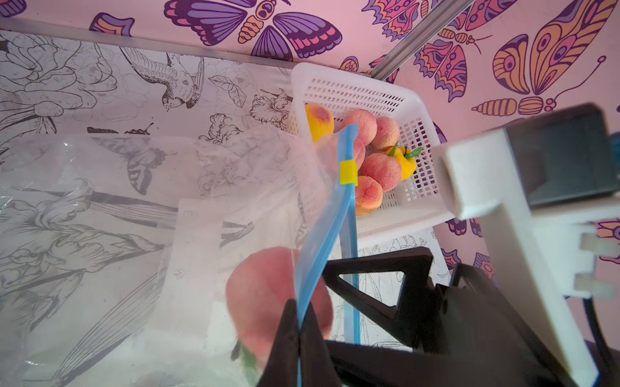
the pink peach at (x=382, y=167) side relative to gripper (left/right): right
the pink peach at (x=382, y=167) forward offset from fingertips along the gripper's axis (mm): 319
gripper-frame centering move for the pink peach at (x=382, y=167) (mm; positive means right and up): (155, -61)
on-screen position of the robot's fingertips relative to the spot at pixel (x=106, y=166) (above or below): below
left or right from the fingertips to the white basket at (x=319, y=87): right
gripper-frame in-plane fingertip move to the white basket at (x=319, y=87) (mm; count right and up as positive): (31, 68)
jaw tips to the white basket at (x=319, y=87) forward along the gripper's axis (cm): 30.6
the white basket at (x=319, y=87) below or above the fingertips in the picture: above
